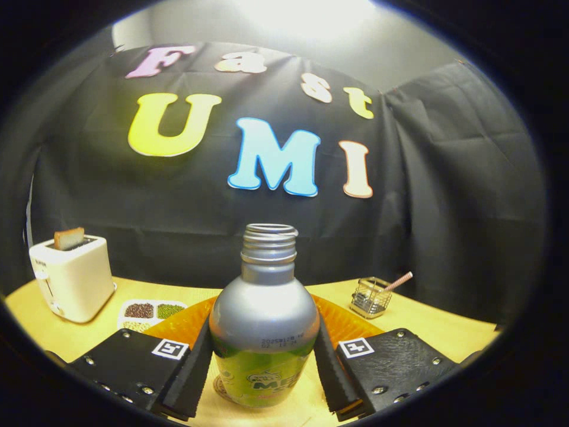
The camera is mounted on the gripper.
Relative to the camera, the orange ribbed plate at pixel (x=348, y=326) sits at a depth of 9.2 cm.
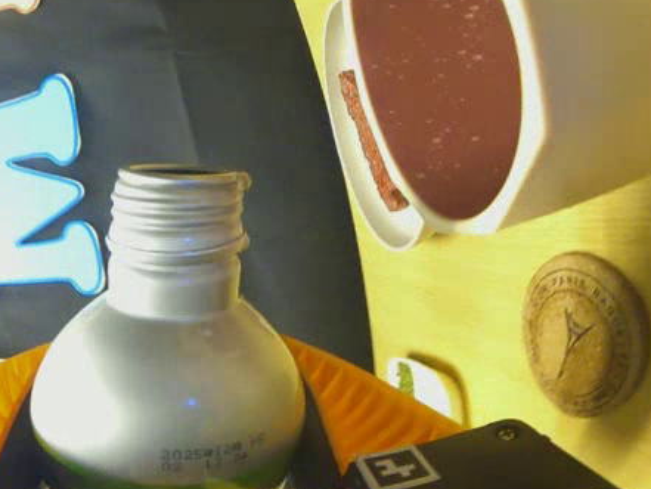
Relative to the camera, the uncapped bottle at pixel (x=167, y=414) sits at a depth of 8.9 cm.
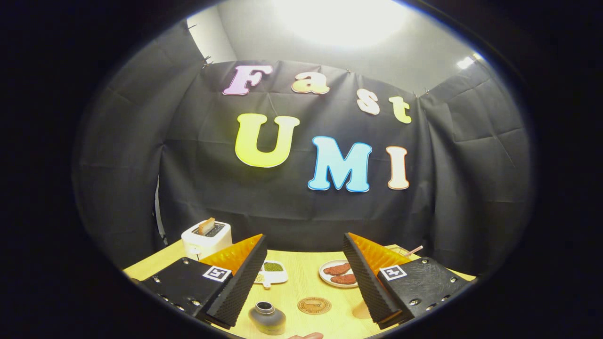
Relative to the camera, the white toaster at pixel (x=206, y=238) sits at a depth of 35.1 cm.
